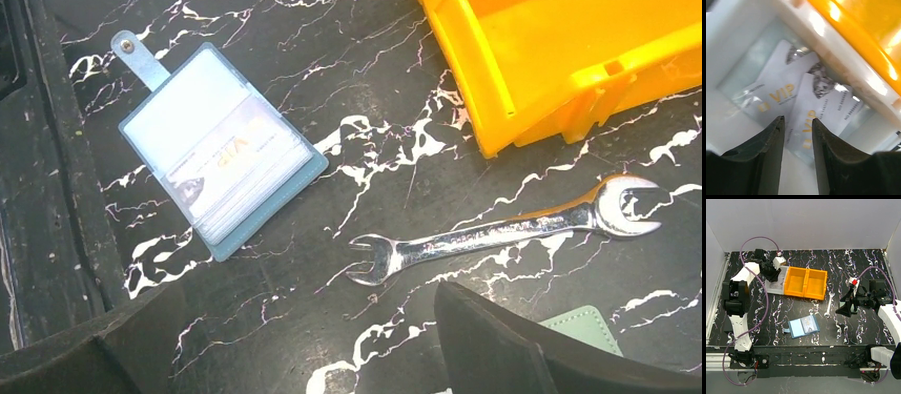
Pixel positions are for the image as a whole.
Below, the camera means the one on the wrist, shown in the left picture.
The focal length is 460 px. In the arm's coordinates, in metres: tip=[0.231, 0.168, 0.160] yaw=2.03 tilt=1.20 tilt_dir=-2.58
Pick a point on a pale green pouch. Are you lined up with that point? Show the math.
Pale green pouch: pixel (591, 328)
Spot straight below the gripper: (361, 331)
Offset right in the picture: about 0.121 m
Offset up in the picture: about -0.006 m
Picture right, in the arm's axes = (cos(yaw), sin(yaw)) = (cos(2.03), sin(2.03)) = (-0.443, 0.896)
Picture up, in the arm's axes = (-sin(yaw), cos(yaw)) = (-0.896, -0.443)
Move = offset right * picture right + offset up * picture up = 0.121 * (-0.443, 0.896) + (-0.006) * (-0.896, -0.443) = (-0.048, 0.111) m
Target = tip + move = (0.231, 0.168) + (-0.048, 0.111) = (0.183, 0.279) m
Distance to move = sqrt((-0.048)^2 + 0.111^2) = 0.121 m
Lined up (within 0.02 m)? 0.121 >= 0.02, so no
